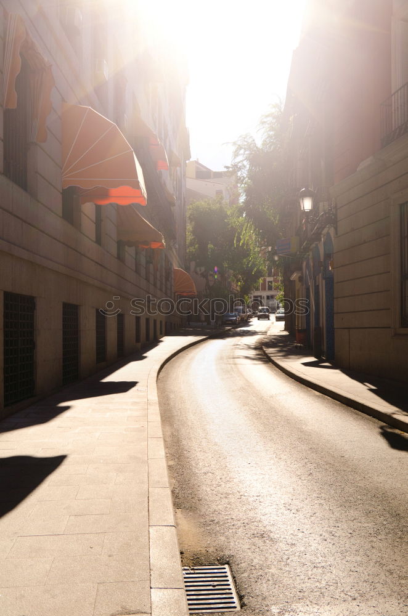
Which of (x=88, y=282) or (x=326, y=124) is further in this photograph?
(x=326, y=124)

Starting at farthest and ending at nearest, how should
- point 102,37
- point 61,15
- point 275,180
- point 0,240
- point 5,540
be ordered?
point 275,180, point 102,37, point 61,15, point 0,240, point 5,540

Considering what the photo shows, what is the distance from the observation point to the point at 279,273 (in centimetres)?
3922

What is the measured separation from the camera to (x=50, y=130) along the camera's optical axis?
1048 cm

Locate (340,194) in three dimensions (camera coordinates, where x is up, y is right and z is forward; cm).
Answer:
(316, 379, 1478)

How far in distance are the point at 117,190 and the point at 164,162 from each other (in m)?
13.1

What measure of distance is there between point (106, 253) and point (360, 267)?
7.44 metres

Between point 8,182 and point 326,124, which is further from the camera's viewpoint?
point 326,124

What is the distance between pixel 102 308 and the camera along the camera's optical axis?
51.4 feet

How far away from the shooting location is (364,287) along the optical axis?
43.5ft

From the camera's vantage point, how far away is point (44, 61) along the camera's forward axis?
8.73m

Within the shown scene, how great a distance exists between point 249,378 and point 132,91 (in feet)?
47.6

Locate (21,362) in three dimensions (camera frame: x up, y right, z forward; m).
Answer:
(-0.91, -3.02, 8.84)

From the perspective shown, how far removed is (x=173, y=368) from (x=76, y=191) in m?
6.81

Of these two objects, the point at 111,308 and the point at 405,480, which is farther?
the point at 111,308

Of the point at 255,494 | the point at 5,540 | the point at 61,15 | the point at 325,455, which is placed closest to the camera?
the point at 5,540

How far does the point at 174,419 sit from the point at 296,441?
2506mm

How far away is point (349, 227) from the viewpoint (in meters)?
14.2

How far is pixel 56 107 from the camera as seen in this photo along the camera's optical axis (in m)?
10.9

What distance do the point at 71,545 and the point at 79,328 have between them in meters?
9.83

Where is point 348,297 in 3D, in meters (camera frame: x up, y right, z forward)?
(0.29, 3.89, 14.30)

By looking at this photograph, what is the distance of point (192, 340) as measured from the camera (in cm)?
2884

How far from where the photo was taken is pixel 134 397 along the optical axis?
997 cm
